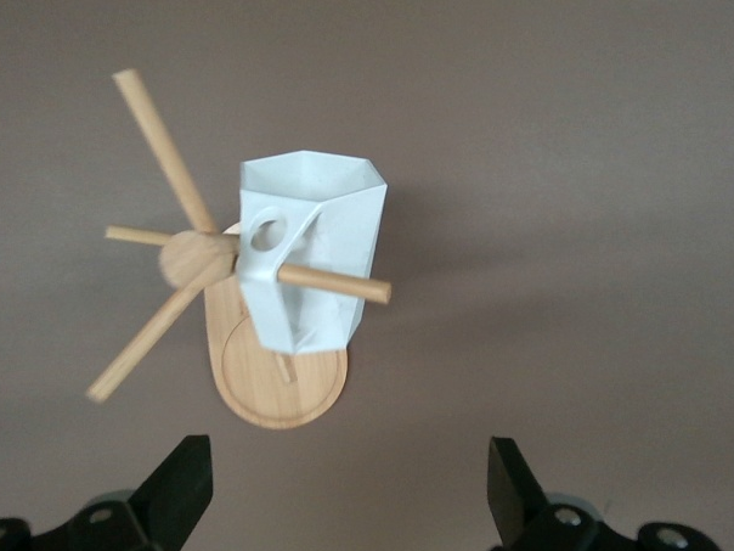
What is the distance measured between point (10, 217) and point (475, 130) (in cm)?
46.9

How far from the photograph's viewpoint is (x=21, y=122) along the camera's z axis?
45.5 cm

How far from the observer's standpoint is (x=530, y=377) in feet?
1.71

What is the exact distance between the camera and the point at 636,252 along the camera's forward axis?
0.52 metres

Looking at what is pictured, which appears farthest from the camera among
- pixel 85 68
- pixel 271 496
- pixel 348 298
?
pixel 271 496

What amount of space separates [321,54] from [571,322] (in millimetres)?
392

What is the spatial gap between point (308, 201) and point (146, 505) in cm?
15.4

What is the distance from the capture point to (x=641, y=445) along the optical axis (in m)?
0.54

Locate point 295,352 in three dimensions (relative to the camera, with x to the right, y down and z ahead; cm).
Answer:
(-4.3, 4.6, 28.3)

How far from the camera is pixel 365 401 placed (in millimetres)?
506

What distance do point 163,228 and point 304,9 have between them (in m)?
0.26

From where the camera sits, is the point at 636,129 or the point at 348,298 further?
the point at 636,129

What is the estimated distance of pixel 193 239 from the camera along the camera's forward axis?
19.8 cm

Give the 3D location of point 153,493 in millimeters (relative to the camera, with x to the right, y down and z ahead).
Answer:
(-53, 54, 116)

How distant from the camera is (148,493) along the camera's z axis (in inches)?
4.57

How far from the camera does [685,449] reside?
0.55 meters

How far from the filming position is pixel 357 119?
19.02 inches

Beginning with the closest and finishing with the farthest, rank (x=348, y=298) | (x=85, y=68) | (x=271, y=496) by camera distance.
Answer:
(x=348, y=298), (x=85, y=68), (x=271, y=496)

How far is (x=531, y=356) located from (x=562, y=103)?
27.7cm

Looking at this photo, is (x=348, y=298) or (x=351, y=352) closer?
(x=348, y=298)

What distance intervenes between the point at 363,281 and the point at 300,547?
1.363 feet

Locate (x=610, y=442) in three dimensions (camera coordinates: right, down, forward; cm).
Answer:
(28.6, 19.6, 53.7)
